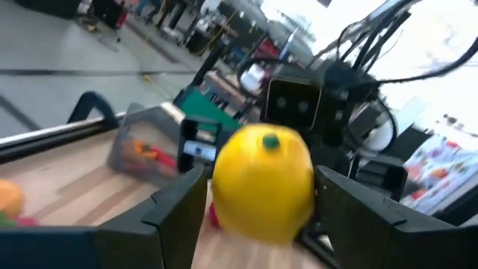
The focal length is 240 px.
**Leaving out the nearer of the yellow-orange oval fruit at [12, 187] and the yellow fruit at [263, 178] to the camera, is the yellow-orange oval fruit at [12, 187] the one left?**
yes

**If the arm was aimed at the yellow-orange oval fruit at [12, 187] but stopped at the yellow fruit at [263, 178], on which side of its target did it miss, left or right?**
right

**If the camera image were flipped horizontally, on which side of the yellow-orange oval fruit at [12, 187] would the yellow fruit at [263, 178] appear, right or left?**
left

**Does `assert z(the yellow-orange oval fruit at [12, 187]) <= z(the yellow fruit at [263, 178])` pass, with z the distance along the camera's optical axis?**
no

